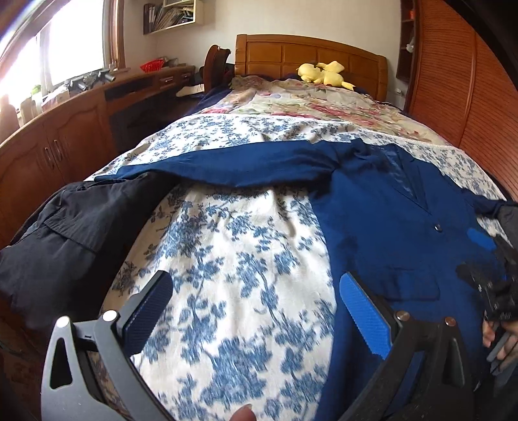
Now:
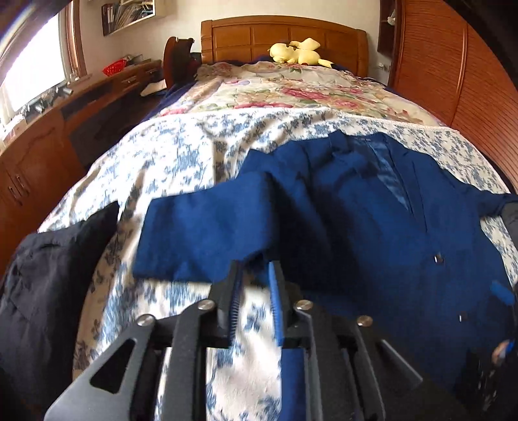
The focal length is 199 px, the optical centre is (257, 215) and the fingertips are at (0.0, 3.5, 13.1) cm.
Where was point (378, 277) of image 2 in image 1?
[391, 229]
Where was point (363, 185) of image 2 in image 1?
[377, 175]
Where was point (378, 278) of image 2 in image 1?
[391, 229]
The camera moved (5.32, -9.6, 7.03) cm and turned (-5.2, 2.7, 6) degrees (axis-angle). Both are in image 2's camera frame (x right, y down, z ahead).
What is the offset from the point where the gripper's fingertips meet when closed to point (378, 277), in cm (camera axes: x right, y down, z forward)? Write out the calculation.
Same point in image 1: (391, 229)
Lens distortion: too large to triangulate
Depth: about 18.8 cm
Right of the camera: about 13.9 cm
Down from the camera: about 7.1 cm
Offset = (right, down, depth) - fingertips = (13.9, 7.1, 18.8) - (0.0, 3.5, 13.1) = (13.9, 3.6, 5.7) cm
Between the fingers? no
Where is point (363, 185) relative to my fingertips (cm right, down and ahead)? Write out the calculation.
Same point in image 1: (377, 175)
Lens distortion: too large to triangulate
Depth: about 30.5 cm
Right of the camera: about 18.2 cm
Down from the camera: about -5.1 cm
Offset = (right, down, depth) - fingertips = (18.2, -5.1, 30.5) - (0.0, 3.5, 13.1) = (18.2, -8.6, 17.4) cm
Between the fingers? no
